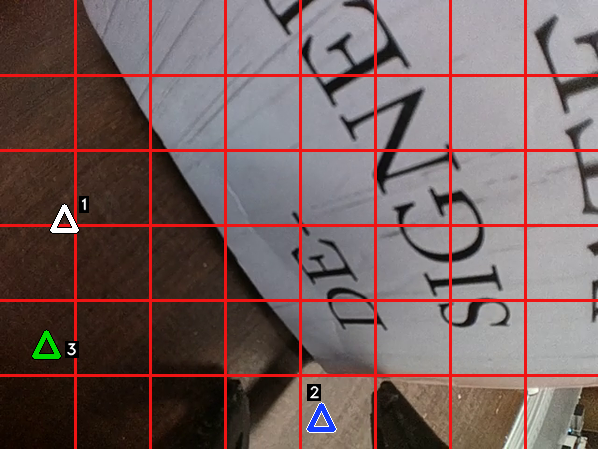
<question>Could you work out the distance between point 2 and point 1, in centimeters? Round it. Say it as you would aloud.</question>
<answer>Twelve centimetres.</answer>
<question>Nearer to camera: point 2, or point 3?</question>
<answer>Point 3.</answer>
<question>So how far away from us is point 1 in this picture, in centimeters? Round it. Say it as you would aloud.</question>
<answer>Seven centimetres.</answer>
